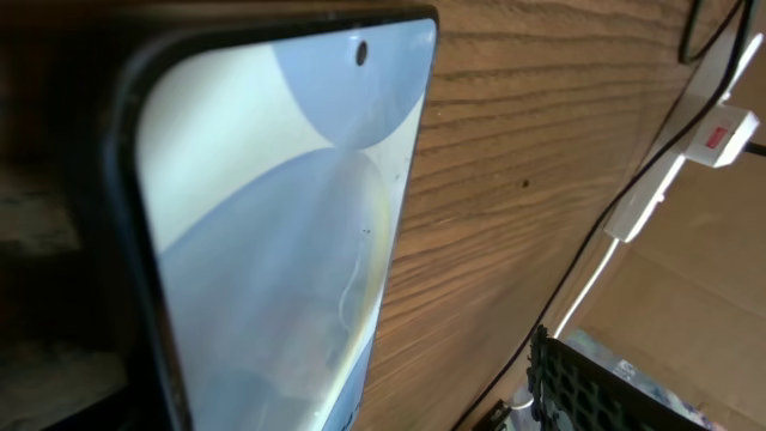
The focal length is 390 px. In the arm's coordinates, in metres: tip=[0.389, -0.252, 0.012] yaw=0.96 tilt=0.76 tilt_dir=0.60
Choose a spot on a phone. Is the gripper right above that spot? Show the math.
Phone: pixel (235, 127)
Spot straight below the gripper: (340, 312)
Error right in the image ~ -0.015 m
Error up in the image ~ 0.060 m
Image right, in the arm's axes = (cos(yaw), sin(yaw)) = (cos(0.96), sin(0.96)) = (0.574, 0.819)
Image up, in the arm's axes = (-sin(yaw), cos(yaw)) = (-0.819, 0.574)
Move = error right * image right + error up * image up = -0.015 * (0.574, 0.819) + 0.060 * (-0.819, 0.574) = (-0.058, 0.022) m
Target = tip + move = (0.389, -0.252) + (-0.058, 0.022) = (0.331, -0.230) m
Length of the move = sqrt((-0.058)**2 + 0.022**2) = 0.062 m
Lined up (within 0.02 m)? 0.062 >= 0.02, so no
